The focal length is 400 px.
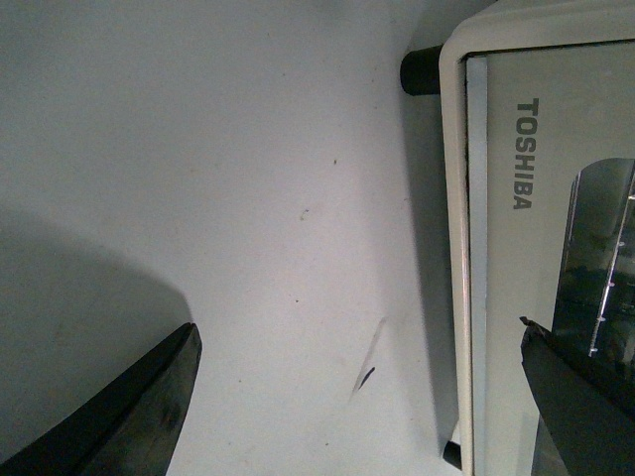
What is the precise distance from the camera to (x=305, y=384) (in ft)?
0.484

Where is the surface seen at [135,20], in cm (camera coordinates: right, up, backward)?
(-3.6, 4.4, -7.7)

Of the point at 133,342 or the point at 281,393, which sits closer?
the point at 133,342

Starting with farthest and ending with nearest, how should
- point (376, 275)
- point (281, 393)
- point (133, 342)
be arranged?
point (376, 275) > point (281, 393) > point (133, 342)

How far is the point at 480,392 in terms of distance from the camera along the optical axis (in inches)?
8.62

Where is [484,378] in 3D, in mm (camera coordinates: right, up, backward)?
(89, -72, -211)

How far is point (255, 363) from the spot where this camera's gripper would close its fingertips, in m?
0.038

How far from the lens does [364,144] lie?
150 mm

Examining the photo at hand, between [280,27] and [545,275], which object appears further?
[545,275]

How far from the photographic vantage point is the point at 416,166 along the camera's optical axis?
7.37 inches

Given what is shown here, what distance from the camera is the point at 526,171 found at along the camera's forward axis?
13.4cm

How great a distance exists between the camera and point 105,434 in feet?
0.211

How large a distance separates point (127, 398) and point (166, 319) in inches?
1.01

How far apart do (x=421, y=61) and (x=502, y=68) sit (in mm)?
35

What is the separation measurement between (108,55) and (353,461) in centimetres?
19.6

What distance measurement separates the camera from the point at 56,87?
69 millimetres

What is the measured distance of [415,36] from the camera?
165 mm

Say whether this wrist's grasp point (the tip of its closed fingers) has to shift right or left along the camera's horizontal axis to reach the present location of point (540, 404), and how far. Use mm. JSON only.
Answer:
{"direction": "right", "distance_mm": 43}

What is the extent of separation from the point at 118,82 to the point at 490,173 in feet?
0.394

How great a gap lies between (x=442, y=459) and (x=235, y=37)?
353 mm

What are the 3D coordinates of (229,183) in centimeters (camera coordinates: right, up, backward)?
(-2.3, 1.6, -10.3)

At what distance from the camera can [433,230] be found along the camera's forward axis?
0.718 feet

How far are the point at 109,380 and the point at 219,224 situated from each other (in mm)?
44

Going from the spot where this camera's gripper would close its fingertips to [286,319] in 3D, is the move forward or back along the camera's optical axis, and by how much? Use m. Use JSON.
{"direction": "forward", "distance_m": 0.029}

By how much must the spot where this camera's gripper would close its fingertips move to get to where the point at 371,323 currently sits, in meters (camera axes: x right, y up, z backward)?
(0.016, -0.015, -0.081)

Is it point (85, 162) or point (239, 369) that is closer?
point (85, 162)

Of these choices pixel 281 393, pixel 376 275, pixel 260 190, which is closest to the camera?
pixel 260 190
